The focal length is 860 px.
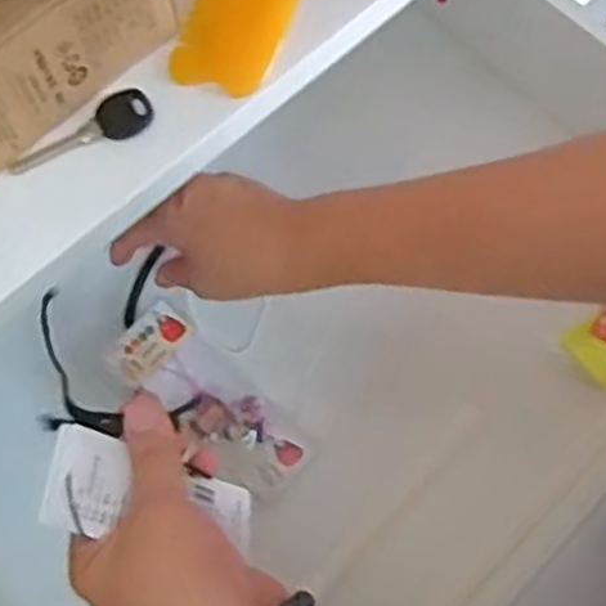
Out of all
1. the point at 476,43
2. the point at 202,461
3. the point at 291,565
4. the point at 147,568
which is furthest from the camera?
the point at 476,43

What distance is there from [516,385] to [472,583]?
0.120 meters

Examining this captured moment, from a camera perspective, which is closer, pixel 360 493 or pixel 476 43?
pixel 360 493

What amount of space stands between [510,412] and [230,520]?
21.2 centimetres

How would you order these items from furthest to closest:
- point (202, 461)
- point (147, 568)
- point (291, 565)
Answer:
point (291, 565) > point (202, 461) > point (147, 568)

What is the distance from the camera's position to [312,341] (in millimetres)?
562

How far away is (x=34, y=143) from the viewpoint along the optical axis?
42.2 centimetres

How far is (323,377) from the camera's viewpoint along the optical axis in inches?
21.95

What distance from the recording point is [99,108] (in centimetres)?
43.2

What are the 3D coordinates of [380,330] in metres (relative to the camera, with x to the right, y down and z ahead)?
(0.050, 0.016, 0.565)

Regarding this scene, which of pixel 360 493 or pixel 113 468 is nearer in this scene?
pixel 113 468

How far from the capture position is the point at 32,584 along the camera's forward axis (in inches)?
20.95

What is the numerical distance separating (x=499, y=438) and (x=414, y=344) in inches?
3.02

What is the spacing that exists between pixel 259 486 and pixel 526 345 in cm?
19.0

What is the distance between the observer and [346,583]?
52.0 centimetres

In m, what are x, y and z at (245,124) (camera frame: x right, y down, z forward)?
(-0.030, -0.094, 0.441)

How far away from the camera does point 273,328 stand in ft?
1.845

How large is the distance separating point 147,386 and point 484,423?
0.693ft

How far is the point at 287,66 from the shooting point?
462 mm

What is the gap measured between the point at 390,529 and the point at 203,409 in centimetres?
13.2

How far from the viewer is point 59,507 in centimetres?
37.1

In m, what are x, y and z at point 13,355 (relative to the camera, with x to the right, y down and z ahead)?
(-0.179, 0.031, 0.541)
